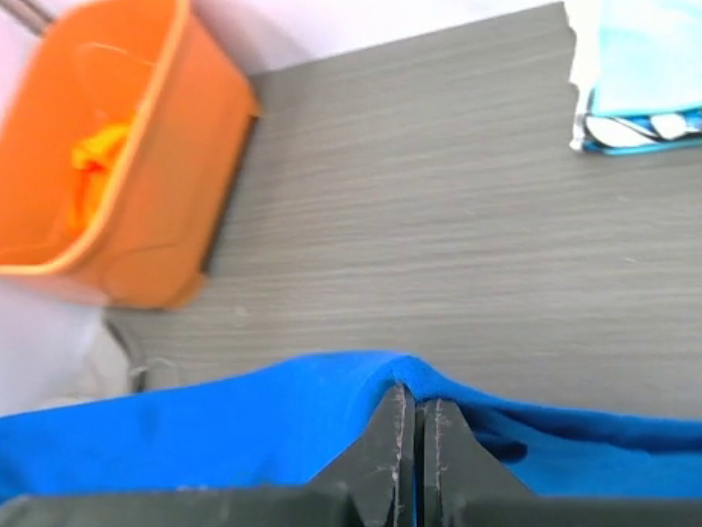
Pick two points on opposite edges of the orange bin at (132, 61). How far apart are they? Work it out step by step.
Physical span ≈ 29.8 cm
Edge pixels: (10, 108), (231, 181)
Span in the image = √((231 - 10)² + (181 - 108)²) = 233 px
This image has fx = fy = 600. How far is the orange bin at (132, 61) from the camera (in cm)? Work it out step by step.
Distance from the camera = focal length × physical span / span in the image = 600 × 29.8 / 233 = 76.7 cm
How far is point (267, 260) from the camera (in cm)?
71.4
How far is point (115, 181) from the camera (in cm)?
60.0
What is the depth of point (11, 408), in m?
0.760
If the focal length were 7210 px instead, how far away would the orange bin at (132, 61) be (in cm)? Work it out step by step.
Distance from the camera = focal length × physical span / span in the image = 7210 × 29.8 / 233 = 922.1 cm
